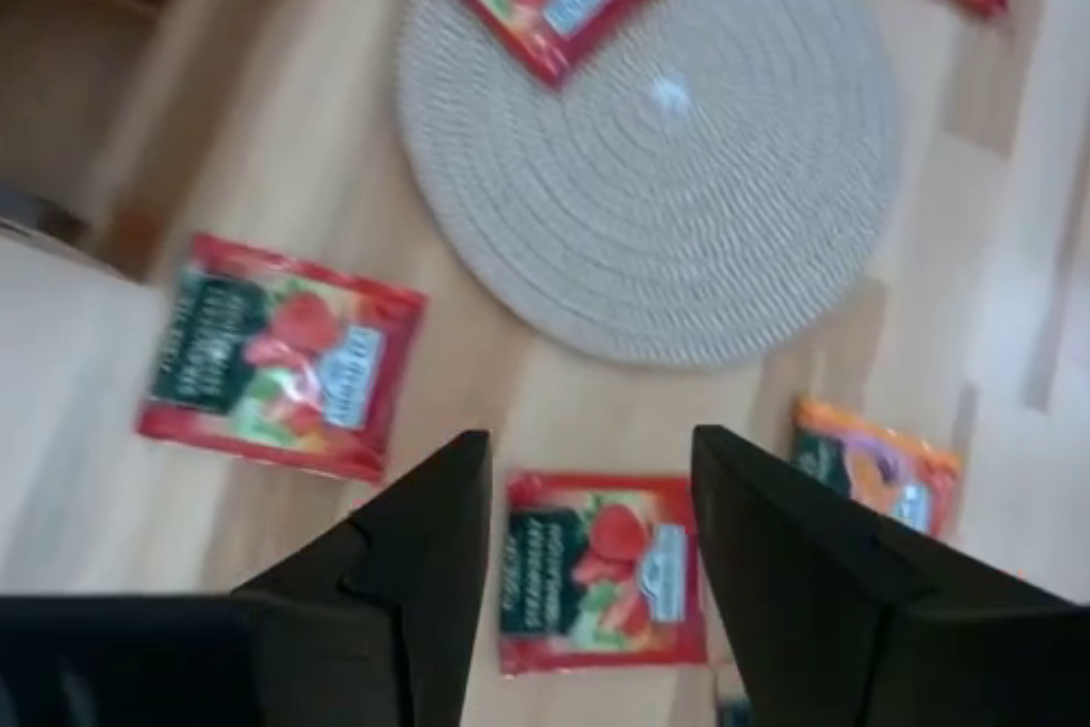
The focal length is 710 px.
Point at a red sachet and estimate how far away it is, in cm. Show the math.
Location: (592, 574)
Endpoints: (591, 475), (602, 667)
Size in the image = √((602 - 591)² + (667 - 475)²) = 192 px
Real size ≈ 6.5 cm
Distance = focal length · real size / size in the image = 710 · 6.5 / 192 = 24.0 cm
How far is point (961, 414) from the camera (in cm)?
28.8
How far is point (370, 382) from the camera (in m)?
0.228
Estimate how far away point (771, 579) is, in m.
0.078
